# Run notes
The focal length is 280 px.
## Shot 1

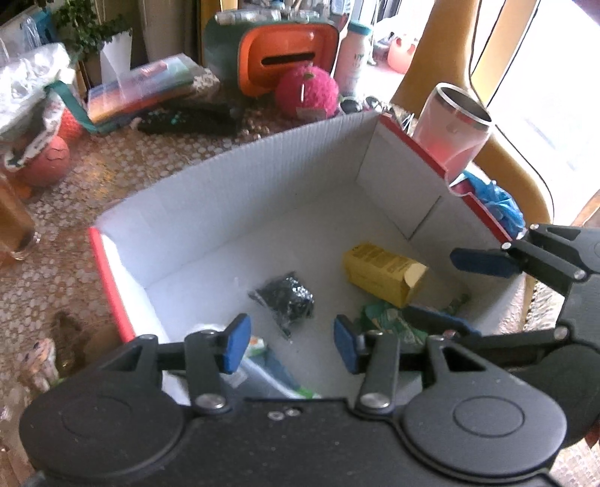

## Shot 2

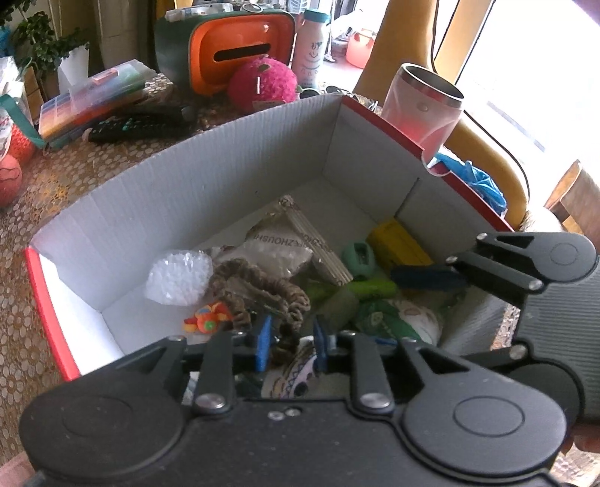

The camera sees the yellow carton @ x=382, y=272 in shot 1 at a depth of 23 cm.
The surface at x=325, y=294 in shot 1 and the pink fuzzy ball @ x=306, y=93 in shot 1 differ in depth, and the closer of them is the surface at x=325, y=294 in shot 1.
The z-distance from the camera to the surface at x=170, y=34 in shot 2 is 28 cm.
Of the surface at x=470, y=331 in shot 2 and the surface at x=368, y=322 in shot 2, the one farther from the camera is the surface at x=368, y=322 in shot 2.
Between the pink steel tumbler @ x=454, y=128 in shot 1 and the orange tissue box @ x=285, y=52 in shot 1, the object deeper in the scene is the orange tissue box.
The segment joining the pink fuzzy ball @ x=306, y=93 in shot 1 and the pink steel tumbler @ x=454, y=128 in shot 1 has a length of 21 cm.
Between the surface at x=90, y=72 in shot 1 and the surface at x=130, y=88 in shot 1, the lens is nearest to the surface at x=130, y=88 in shot 1.
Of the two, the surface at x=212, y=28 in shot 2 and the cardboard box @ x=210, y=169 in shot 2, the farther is the surface at x=212, y=28 in shot 2.
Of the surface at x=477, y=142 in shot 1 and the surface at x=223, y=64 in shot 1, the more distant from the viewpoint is the surface at x=223, y=64 in shot 1.
